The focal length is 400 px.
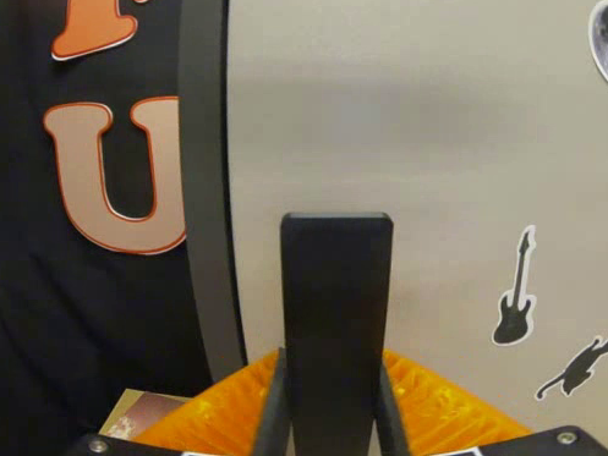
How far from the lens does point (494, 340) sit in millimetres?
157

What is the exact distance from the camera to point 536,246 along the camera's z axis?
0.462ft

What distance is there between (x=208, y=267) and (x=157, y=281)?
0.589m

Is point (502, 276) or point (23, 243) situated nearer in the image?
point (502, 276)

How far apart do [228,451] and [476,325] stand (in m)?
0.116

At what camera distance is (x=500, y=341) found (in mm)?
157

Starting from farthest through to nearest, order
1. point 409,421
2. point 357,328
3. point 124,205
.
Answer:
1. point 124,205
2. point 357,328
3. point 409,421

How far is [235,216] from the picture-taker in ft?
0.454

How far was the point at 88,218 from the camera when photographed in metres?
0.654

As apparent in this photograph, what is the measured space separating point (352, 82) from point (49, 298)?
2.774 feet

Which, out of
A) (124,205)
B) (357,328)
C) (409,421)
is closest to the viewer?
(409,421)

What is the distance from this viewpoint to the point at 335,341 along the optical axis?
0.407ft

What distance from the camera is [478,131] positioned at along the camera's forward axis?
126 mm

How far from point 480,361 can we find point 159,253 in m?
0.599

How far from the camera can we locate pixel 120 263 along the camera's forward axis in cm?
67.6

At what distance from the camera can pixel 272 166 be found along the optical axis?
0.433 ft

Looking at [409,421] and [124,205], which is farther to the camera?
[124,205]

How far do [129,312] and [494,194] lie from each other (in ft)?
2.400

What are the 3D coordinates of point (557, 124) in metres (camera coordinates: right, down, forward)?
(0.094, -0.043, 0.123)

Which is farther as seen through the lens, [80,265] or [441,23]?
[80,265]

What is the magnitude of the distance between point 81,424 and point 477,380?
101.8 centimetres

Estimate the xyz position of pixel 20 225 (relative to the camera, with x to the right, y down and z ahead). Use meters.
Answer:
(-0.580, 0.012, 0.671)

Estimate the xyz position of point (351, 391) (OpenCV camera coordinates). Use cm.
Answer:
(1.6, 6.6, 13.0)
